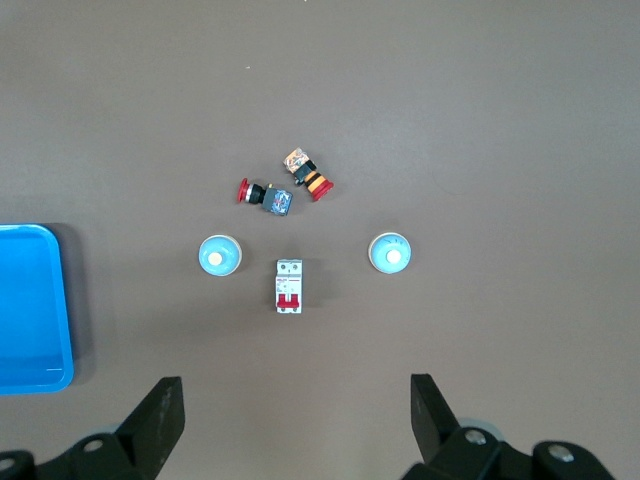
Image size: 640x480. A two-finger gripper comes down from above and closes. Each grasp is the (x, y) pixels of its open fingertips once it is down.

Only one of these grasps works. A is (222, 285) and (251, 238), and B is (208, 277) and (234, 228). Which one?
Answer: B

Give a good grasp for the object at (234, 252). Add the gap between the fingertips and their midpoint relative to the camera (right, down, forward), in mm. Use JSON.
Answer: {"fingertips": [[198, 253], [247, 254]], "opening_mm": 75, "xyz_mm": [-152, 19, 591]}

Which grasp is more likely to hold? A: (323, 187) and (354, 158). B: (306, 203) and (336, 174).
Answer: B

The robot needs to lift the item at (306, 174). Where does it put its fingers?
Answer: [[300, 145], [323, 199]]

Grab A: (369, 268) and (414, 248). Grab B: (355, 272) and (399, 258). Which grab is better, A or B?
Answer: A

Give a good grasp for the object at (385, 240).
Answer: [[371, 271], [406, 231]]

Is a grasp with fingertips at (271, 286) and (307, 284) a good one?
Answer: Yes

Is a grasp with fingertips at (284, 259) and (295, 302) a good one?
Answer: No

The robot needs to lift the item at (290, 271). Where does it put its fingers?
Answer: [[271, 285], [307, 285]]

